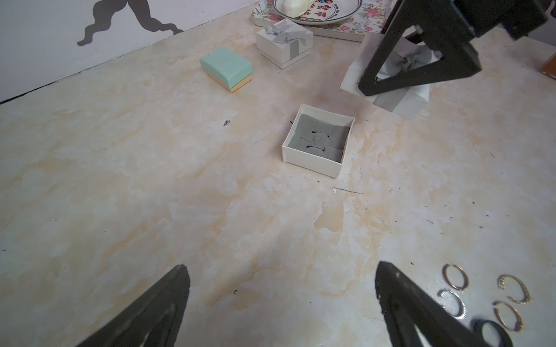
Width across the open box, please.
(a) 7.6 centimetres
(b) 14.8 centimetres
a

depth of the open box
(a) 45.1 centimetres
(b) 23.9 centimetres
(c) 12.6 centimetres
b

